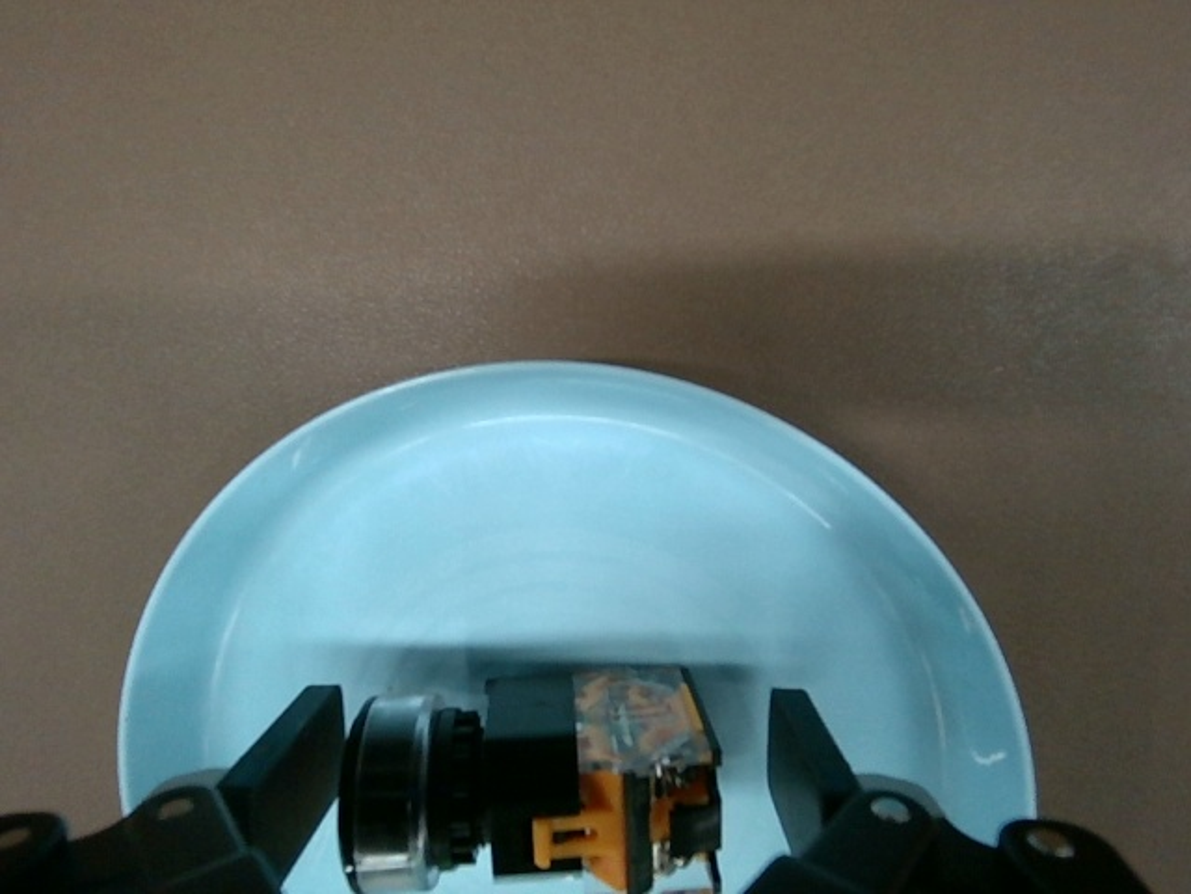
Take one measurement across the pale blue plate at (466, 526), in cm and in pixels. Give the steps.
Real size ≈ 16.4 cm
Edges: (172, 559), (1009, 676)
Apparent size = √((1009 - 172)² + (676 - 559)²) = 845 px
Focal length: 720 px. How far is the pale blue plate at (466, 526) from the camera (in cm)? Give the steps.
Distance = focal length · real size / apparent size = 720 · 16.4 / 845 = 14.0 cm
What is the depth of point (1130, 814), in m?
0.152
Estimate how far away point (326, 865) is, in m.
0.166
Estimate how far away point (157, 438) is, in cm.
15.9
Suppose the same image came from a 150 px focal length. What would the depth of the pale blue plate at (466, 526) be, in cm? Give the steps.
Distance = focal length · real size / apparent size = 150 · 16.4 / 845 = 2.9 cm
